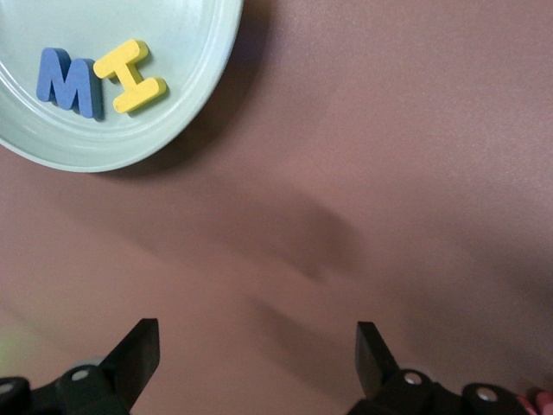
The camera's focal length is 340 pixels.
**Question:** Is the left half of the image free of the yellow letter @ x=117, y=64?
**Answer:** no

**Question:** Where should a text box go to avoid covering the pale mint green plastic plate @ x=188, y=35, left or right?
**Answer:** right

